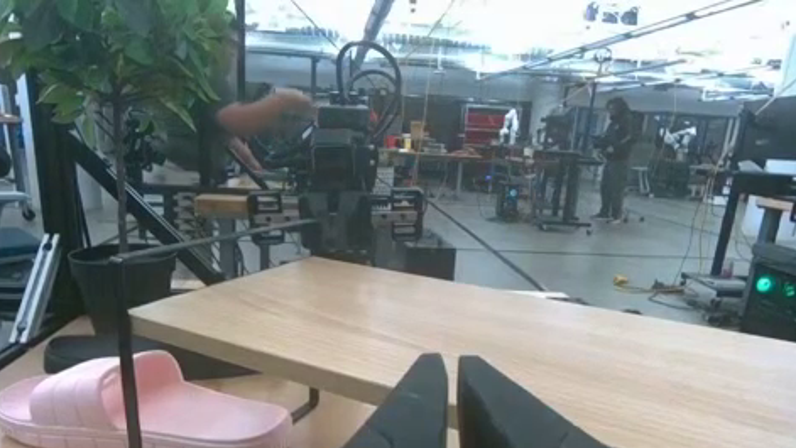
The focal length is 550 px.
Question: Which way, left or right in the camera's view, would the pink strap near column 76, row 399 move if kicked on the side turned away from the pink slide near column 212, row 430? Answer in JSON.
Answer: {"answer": "right"}

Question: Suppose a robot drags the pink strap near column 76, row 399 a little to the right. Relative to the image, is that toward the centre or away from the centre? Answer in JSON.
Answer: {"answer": "toward the centre"}

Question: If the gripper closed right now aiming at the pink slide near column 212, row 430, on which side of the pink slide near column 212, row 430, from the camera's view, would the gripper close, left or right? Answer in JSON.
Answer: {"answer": "right"}

